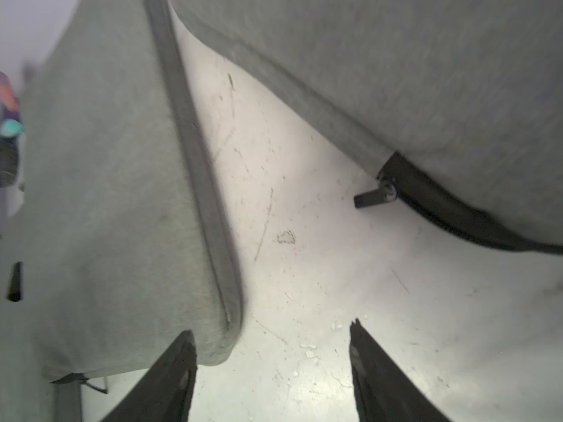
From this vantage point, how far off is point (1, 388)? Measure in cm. Approx. 36.2 cm
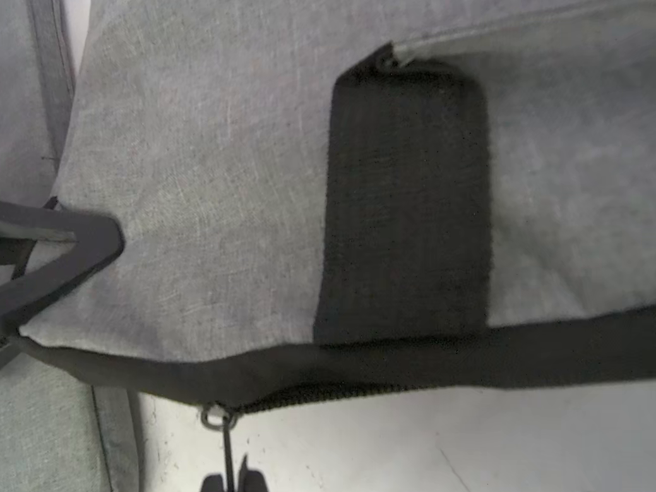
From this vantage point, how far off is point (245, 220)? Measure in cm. Approx. 13.1 cm
